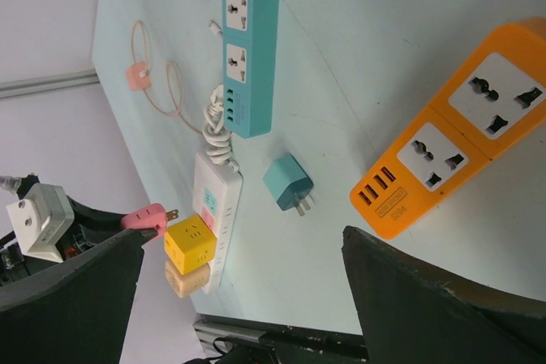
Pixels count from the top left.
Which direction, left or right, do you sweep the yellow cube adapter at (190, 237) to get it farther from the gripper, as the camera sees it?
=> left
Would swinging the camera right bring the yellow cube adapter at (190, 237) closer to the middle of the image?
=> no
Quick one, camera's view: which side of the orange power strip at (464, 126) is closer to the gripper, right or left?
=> left
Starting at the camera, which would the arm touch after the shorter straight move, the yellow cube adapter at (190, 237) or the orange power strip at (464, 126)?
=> the orange power strip
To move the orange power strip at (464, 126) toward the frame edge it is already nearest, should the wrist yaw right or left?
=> left
